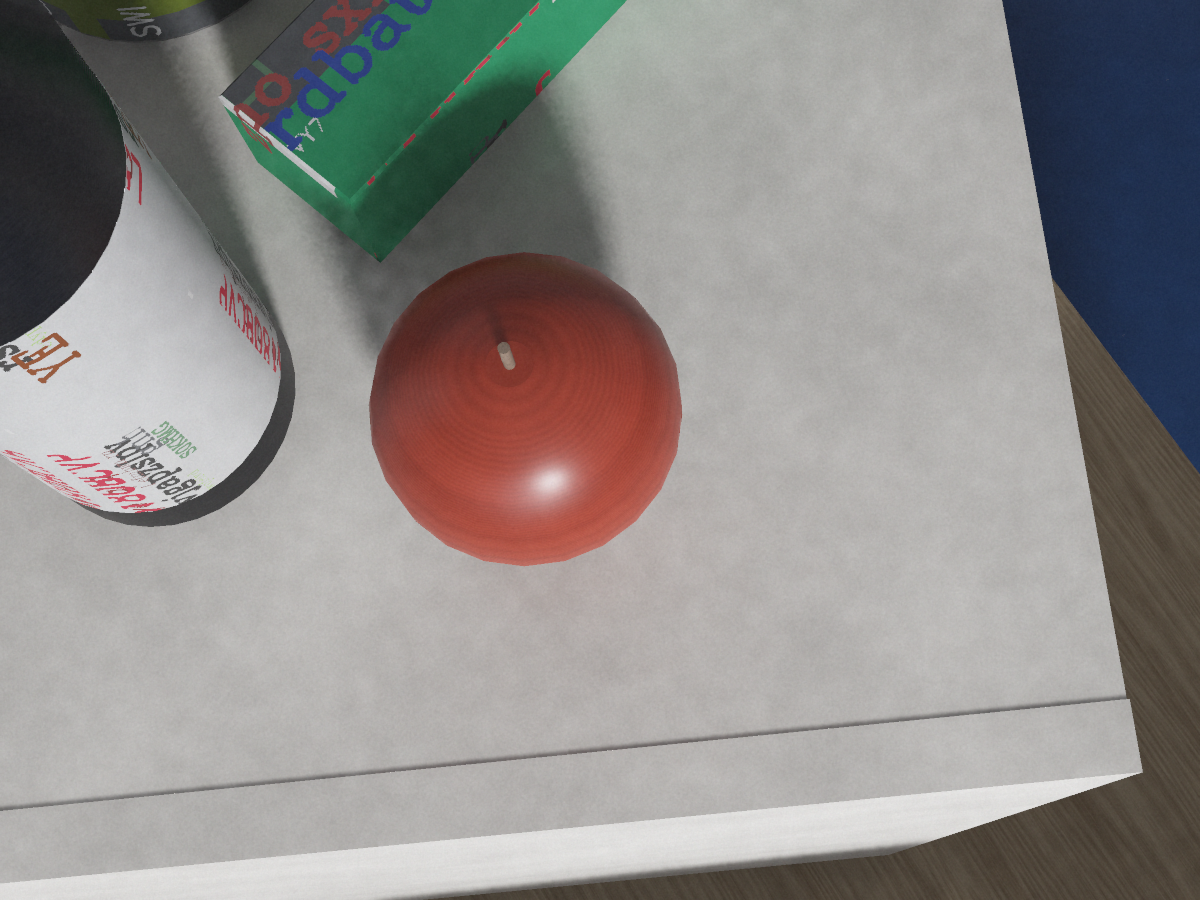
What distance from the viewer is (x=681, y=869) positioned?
80.5 cm

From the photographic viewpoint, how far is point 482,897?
0.915m

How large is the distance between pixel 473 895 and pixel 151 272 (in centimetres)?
66.8

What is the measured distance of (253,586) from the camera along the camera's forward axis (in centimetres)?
39.9

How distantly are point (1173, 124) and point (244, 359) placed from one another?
66.01 inches

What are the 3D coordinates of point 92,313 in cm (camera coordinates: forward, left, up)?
(29.6, 9.1, 2.4)

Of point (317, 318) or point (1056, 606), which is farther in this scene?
point (317, 318)

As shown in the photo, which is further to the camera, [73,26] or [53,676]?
[73,26]

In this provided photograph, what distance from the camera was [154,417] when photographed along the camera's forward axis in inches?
13.46

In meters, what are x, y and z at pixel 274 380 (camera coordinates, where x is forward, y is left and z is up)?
(0.392, 0.077, 0.016)

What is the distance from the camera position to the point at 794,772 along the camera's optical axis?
14.90 inches

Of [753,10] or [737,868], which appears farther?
[737,868]

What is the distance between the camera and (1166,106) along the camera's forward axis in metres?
1.850

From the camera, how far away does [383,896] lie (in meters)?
0.781

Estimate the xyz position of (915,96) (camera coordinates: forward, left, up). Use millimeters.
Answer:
(422, -80, 90)

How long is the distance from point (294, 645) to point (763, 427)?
0.407 ft

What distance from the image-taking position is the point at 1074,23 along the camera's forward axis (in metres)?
1.885

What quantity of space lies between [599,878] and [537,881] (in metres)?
0.059

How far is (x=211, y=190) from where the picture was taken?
0.428 m

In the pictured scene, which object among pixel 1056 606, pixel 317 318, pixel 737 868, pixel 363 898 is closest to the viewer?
pixel 1056 606

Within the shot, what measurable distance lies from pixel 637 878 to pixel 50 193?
69.7 centimetres

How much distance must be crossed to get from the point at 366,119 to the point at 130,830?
17.5cm

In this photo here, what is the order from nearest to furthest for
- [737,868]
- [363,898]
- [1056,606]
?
[1056,606] → [363,898] → [737,868]
